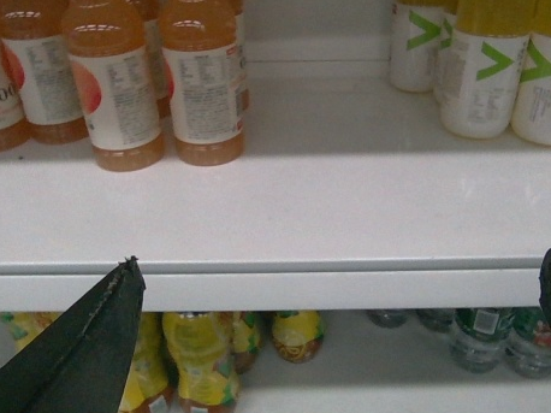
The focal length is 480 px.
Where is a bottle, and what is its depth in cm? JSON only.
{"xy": [104, 29], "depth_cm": 36.6}
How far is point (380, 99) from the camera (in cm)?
54.9
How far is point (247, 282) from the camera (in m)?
0.324
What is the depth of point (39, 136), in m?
0.463
